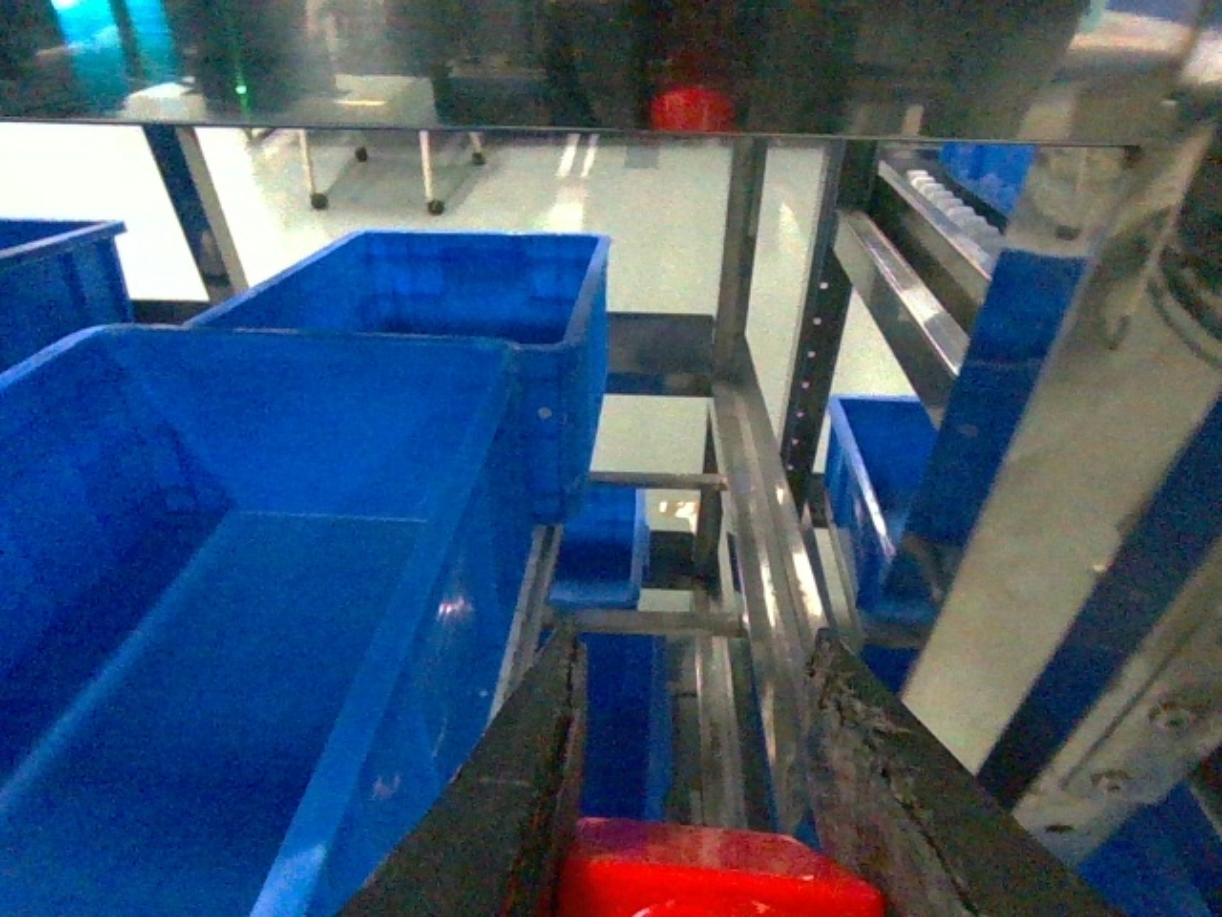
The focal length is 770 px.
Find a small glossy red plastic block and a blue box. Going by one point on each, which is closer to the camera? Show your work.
Small glossy red plastic block: pixel (625, 868), depth ~ 7.6 cm
Blue box: pixel (531, 291), depth ~ 97.3 cm
Depths: 7.6 < 97.3
Answer: small glossy red plastic block
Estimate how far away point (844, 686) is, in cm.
8.4
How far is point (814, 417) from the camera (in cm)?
101.2
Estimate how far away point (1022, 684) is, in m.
0.228
